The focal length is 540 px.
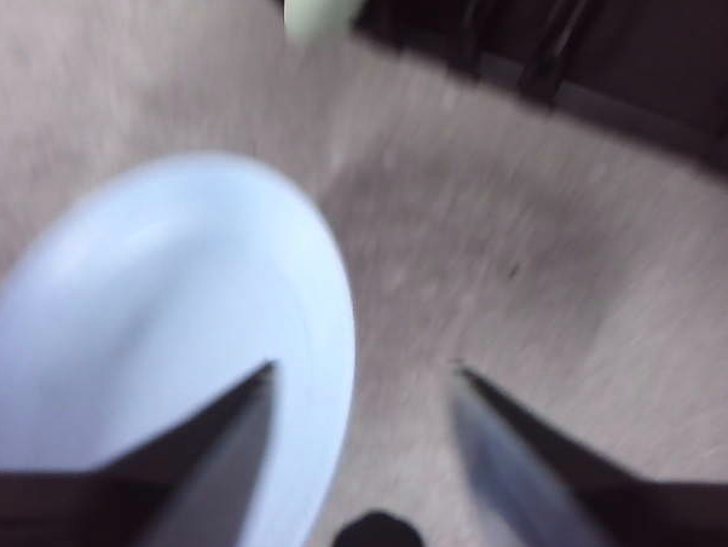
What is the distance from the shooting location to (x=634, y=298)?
0.325 m

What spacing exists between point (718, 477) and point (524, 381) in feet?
0.377

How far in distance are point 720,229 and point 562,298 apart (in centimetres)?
9.4

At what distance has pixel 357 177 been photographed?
0.392 meters

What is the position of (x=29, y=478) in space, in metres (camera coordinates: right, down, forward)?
(-0.035, 0.022, 0.058)

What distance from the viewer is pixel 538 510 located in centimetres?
8.3

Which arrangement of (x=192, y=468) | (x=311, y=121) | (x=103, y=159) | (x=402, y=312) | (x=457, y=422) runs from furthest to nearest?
(x=103, y=159) > (x=311, y=121) > (x=402, y=312) > (x=457, y=422) > (x=192, y=468)

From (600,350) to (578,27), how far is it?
19.5cm

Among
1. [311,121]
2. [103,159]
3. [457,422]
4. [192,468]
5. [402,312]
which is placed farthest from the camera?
[103,159]

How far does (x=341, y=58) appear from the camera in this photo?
402 millimetres

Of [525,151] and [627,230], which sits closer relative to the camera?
[627,230]

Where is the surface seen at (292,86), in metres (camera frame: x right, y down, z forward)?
(-0.055, -0.143, 0.416)

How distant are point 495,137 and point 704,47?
126 mm

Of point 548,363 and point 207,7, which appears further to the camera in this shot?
point 207,7

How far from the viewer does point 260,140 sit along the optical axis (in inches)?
16.64

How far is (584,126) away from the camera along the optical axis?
340 millimetres

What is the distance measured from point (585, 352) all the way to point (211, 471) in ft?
0.966

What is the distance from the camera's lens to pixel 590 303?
13.10 inches

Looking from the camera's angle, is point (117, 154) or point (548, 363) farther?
point (117, 154)

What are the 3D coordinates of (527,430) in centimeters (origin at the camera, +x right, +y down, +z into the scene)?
(2.9, 2.8, 9.7)

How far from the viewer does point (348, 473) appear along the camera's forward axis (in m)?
0.380

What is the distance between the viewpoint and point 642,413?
31.9 cm

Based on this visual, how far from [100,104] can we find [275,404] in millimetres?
452
